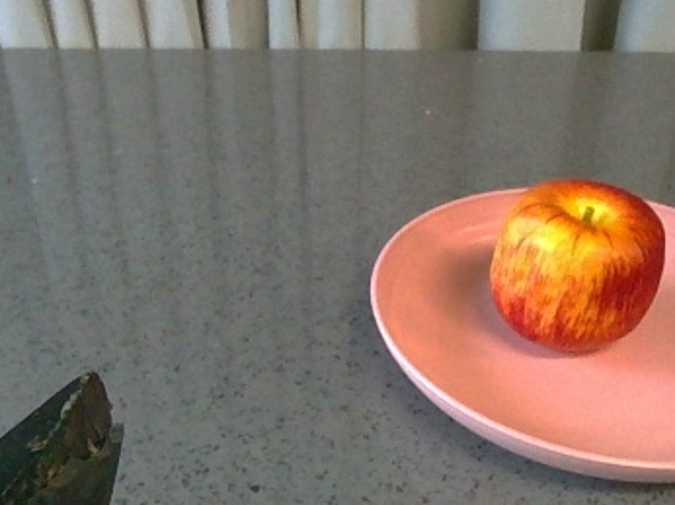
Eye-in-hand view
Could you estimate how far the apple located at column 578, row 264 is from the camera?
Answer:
300 mm
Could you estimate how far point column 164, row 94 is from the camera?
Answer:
615 mm
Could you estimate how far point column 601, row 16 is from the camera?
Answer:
722 mm
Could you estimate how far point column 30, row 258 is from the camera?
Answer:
410 mm
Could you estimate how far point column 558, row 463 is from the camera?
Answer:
267 mm
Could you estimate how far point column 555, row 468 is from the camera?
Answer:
288 mm
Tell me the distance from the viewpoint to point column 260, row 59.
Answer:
693 mm
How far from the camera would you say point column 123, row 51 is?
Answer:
706 mm
